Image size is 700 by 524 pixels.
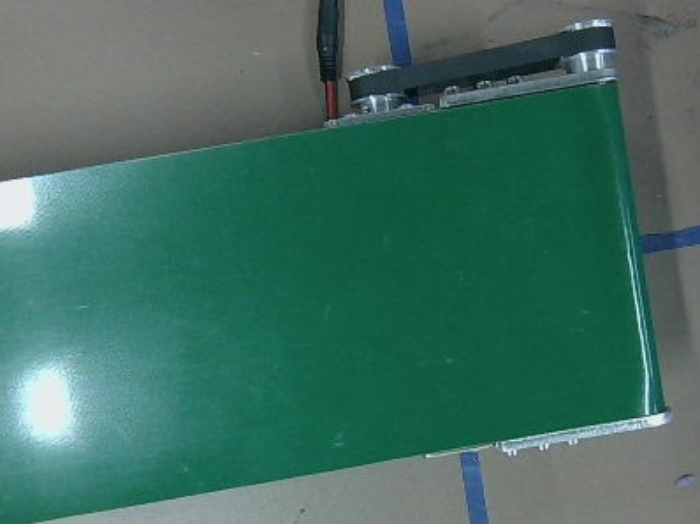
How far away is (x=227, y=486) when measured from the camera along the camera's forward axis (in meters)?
0.37

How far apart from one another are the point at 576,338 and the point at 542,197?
65 mm

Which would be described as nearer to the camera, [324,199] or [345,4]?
[324,199]

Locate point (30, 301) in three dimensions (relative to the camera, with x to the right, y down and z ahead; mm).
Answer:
(-139, 18, 374)

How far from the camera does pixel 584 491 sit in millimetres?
424

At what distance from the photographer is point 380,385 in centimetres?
36.3

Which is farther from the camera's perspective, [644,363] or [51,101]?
[51,101]

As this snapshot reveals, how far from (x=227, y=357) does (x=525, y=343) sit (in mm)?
133

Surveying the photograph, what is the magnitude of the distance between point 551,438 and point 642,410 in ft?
0.14

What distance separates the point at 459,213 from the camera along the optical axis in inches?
14.19

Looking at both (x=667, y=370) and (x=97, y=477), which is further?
(x=667, y=370)

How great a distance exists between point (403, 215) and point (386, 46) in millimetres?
111

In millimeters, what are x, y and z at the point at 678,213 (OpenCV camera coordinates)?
(174, -26, 418)

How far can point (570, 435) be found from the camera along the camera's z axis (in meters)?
0.36

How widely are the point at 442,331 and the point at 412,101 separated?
0.11m

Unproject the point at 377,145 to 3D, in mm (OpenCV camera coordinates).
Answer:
(12, -51, 362)

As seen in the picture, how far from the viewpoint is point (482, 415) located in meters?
0.36

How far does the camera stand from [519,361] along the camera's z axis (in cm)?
35.9

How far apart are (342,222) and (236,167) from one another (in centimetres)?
5.2

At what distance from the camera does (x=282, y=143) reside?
1.196ft

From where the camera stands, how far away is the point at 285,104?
1.409 feet
